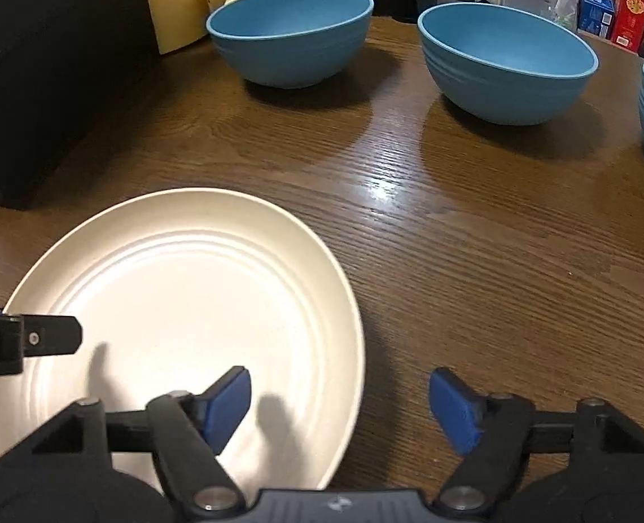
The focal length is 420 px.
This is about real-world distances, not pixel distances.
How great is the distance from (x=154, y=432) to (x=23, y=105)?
0.352 meters

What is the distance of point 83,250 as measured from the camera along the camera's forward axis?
21.0cm

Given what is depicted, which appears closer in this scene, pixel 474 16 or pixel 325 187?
pixel 325 187

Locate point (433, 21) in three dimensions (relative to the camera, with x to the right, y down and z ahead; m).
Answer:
(0.093, -0.209, 0.310)

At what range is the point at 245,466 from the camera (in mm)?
156

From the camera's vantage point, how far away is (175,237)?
22.0cm

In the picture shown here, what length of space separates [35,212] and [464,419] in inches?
14.54

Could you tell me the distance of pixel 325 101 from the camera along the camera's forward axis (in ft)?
1.150

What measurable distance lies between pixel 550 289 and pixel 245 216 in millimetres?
178

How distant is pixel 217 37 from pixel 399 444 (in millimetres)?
321

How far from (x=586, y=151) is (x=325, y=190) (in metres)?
0.223

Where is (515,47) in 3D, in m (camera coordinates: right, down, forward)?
(0.178, -0.203, 0.326)

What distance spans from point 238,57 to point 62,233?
20.1 cm

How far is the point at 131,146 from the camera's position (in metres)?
0.343

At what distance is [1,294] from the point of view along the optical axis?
258 mm

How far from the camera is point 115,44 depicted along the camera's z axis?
0.365 meters

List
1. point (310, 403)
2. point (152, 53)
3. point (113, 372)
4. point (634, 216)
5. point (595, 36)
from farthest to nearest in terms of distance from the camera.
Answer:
point (595, 36) > point (152, 53) > point (634, 216) > point (113, 372) > point (310, 403)

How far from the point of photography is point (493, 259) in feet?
0.780

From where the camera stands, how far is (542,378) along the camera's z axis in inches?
7.49

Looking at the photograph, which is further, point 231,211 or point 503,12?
point 503,12

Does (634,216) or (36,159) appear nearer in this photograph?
(634,216)

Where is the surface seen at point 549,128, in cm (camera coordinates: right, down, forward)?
(19.5, -11.7, 31.2)

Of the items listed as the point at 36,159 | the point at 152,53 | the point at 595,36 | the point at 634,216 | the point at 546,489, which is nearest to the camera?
the point at 546,489
